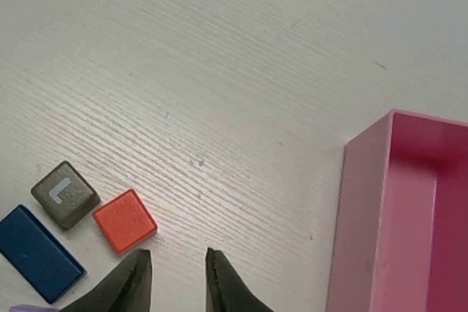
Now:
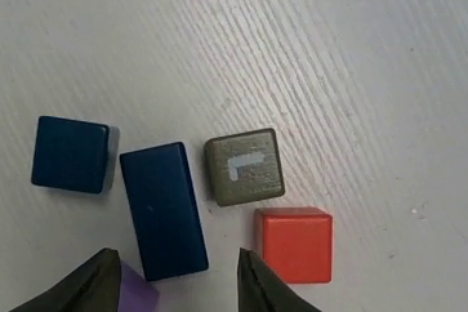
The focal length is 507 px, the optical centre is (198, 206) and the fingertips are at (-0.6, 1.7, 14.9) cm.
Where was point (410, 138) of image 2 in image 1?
[163, 122]
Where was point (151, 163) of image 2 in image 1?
[8, 228]
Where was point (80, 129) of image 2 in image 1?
out of view
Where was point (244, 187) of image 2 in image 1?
[68, 203]
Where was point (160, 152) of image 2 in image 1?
[10, 218]
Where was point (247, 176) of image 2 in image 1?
[66, 196]
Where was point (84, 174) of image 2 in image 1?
out of view
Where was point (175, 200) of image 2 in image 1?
[37, 241]
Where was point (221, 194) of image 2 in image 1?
[57, 216]
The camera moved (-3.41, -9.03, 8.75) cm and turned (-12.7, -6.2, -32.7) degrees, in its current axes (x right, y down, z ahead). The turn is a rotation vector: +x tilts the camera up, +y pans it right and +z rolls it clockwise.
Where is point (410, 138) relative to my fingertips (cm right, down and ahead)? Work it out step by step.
Same point in image 1: (163, 122)
Lens distortion: small
With the camera's turn undone = (163, 122) rotated by (12.7, 6.2, 32.7) degrees = (302, 15)
Disparity in y = 15 - 138 = -123 px
Pixels from centre = 15 - 206 = -191 px
Depth = (focal length · move down - pixels from centre · move ahead) / disparity = (507 · (-9.03) - (-191) · 8.75) / (-123) = (-4578.21 - (-1671.25)) / (-123) = -2906.96 / (-123) = 23.6 cm
Right of the camera = (x - centre x) · depth / focal length = (410 - 198) · 23.6 / 507 = 9.9 cm
Down from the camera = (y - centre y) · depth / focal length = (138 - 206) · 23.6 / 507 = -3.2 cm
From the fingertips = (right, down, depth) - fingertips = (9.9, -3.2, 23.6) - (-0.6, 1.7, 14.9) = (10.5, -4.9, 8.7) cm
Is that point where the fingertips would close? no
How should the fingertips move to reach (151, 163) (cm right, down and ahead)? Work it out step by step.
Same point in image 1: (8, 228)
Lens distortion: small
With the camera's turn undone = (8, 228) rotated by (12.7, 6.2, 32.7) degrees = (110, 29)
Disparity in y = 29 - 163 = -134 px
Pixels from centre = 29 - 206 = -177 px
Depth = (focal length · move down - pixels from centre · move ahead) / disparity = (507 · (-9.03) - (-177) · 8.75) / (-134) = (-4578.21 - (-1548.75)) / (-134) = -3029.46 / (-134) = 22.6 cm
Right of the camera = (x - centre x) · depth / focal length = (151 - 198) · 22.6 / 507 = -2.1 cm
Down from the camera = (y - centre y) · depth / focal length = (163 - 206) · 22.6 / 507 = -1.9 cm
From the fingertips = (right, down, depth) - fingertips = (-2.1, -1.9, 22.6) - (-0.6, 1.7, 14.9) = (-1.5, -3.6, 7.7) cm
Is that point where the fingertips would close? no
